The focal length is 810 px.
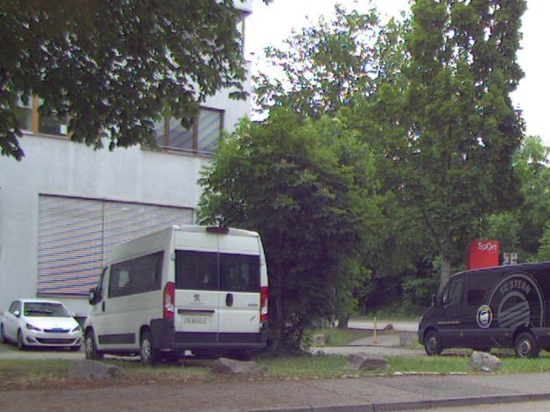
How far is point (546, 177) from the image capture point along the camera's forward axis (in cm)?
5929

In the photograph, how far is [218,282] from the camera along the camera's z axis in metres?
14.7

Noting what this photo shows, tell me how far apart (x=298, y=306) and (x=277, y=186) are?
2.76m

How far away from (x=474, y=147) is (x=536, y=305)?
8.99 meters

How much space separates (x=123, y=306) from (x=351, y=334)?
632 inches

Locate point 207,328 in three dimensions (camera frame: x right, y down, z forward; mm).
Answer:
(-1197, 2098, 14403)

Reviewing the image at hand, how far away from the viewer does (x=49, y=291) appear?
28865 millimetres

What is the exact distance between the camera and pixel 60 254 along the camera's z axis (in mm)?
29269

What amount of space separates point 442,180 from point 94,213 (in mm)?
12513

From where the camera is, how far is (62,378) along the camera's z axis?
11.8 m

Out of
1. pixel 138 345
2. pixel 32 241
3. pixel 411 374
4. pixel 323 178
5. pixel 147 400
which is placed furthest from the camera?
pixel 32 241

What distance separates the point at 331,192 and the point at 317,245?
5.15 feet

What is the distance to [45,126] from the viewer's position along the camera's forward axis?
120 feet

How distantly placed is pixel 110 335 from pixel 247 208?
391 centimetres

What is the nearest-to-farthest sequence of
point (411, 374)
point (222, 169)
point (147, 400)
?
1. point (147, 400)
2. point (411, 374)
3. point (222, 169)

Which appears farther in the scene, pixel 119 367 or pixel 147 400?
pixel 119 367

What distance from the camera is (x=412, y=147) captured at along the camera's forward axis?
28462 millimetres

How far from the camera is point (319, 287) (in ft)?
59.9

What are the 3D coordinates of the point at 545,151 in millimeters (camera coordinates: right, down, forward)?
(20474, -3969, 61132)

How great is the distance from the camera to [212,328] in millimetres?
14271

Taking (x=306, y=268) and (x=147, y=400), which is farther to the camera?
(x=306, y=268)

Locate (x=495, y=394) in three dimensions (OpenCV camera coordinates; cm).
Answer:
(344, 280, 1224)

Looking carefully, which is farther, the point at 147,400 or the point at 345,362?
the point at 345,362
